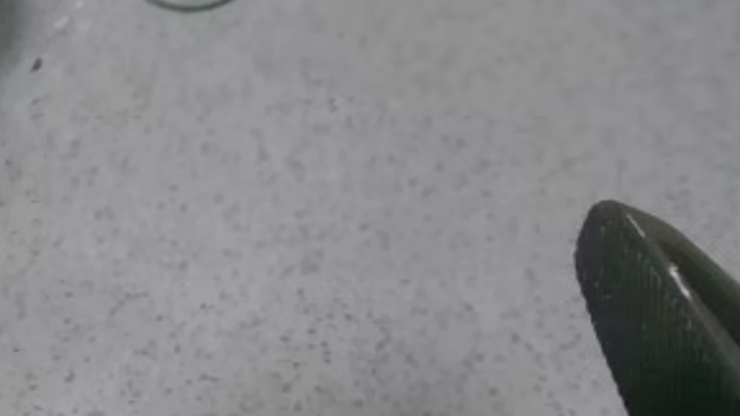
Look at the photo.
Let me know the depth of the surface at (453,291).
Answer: About 35.8 cm.
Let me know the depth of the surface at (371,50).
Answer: About 48.5 cm.
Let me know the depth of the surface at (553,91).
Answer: About 48.1 cm.
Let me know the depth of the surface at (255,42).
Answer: About 47.6 cm.
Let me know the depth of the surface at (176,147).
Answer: About 39.8 cm.
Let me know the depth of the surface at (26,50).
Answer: About 43.8 cm.
